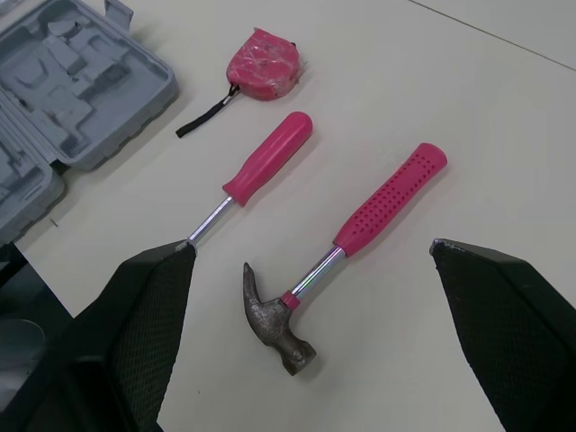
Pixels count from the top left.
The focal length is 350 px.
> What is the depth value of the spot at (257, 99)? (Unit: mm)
303
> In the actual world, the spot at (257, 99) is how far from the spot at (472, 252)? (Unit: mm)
255
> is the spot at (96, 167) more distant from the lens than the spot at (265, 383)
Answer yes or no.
Yes
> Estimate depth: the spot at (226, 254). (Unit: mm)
256
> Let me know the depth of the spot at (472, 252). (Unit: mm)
84
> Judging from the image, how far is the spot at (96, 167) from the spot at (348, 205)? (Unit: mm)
213
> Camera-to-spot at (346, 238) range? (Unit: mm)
231
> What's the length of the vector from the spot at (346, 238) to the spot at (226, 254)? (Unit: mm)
88
